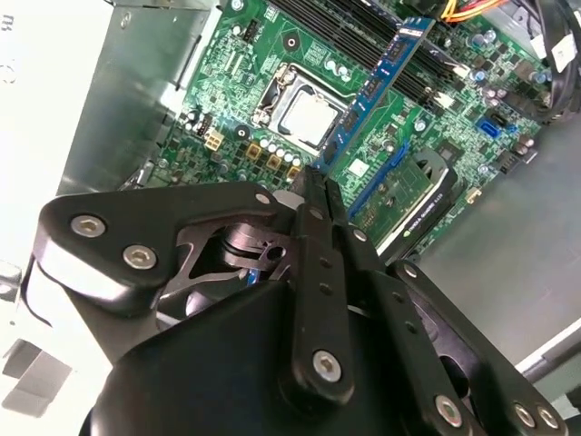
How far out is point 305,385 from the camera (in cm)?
6.0

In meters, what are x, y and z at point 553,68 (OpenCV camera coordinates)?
(0.142, -0.079, 0.191)

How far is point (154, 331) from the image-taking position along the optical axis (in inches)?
2.90

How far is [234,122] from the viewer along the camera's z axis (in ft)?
0.91

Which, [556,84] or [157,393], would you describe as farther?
[556,84]

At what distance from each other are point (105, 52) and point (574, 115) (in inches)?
11.58

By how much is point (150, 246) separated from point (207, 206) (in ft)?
0.08

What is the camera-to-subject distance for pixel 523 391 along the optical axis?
8.8cm

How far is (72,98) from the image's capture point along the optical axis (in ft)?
0.43

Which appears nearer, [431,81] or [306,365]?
[306,365]

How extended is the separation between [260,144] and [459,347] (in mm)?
213

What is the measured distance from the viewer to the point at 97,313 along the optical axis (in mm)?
71

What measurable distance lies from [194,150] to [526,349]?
25.6cm

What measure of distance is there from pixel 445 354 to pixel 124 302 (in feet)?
0.29

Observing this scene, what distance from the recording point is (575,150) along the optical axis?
0.785 ft

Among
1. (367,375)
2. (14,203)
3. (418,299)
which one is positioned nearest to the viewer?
(367,375)

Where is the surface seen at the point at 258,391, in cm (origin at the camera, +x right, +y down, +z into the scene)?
(-0.5, 3.1, 6.3)

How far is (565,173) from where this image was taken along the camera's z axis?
238 millimetres

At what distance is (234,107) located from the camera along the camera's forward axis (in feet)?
0.89

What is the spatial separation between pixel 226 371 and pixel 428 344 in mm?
48

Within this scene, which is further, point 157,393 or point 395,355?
point 395,355

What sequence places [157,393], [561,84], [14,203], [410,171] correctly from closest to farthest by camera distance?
[157,393]
[14,203]
[561,84]
[410,171]

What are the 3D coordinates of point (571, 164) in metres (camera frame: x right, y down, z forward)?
(0.188, -0.033, 0.237)
